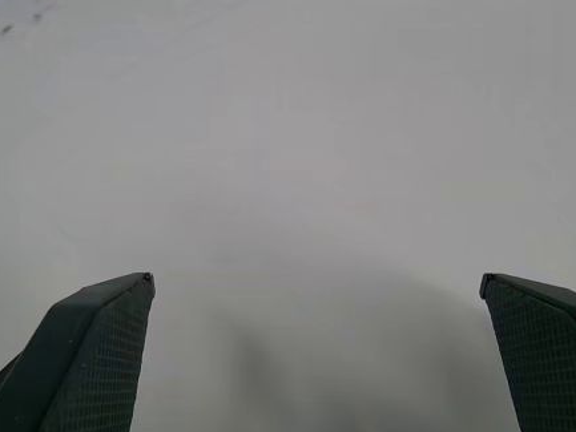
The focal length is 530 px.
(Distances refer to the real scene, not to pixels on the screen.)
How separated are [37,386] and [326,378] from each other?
8.0 cm

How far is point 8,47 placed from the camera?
43.3cm

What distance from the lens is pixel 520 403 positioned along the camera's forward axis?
8.7 centimetres

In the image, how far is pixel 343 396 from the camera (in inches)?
4.78

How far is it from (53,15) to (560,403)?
49.2 centimetres

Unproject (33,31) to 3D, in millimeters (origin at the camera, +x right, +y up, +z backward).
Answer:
(-212, 155, -439)

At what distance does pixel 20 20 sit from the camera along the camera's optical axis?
0.48 metres

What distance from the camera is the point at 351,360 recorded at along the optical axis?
0.13m

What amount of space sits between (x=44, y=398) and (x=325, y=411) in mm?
77

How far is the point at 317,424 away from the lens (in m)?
0.12

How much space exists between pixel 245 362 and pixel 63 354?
0.248ft

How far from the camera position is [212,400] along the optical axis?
0.13m

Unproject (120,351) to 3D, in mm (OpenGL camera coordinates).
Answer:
(-26, -21, -81)

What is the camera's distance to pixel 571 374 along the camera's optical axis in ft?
0.24

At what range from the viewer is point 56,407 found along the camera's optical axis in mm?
58

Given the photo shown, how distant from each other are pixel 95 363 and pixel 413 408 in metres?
0.07

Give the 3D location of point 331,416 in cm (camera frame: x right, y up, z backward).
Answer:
(1.0, -4.7, -12.0)
